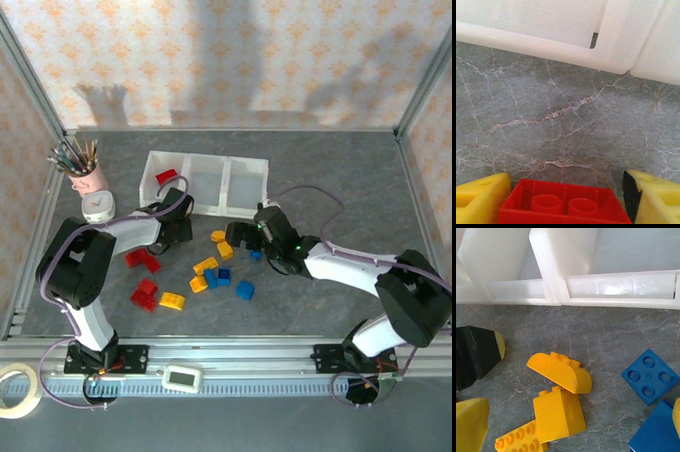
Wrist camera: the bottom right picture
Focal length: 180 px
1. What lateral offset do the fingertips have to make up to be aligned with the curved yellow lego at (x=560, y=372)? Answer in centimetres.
It comes to 1.9 centimetres left.
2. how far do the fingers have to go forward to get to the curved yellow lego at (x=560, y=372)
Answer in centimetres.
Looks like 6.4 centimetres.
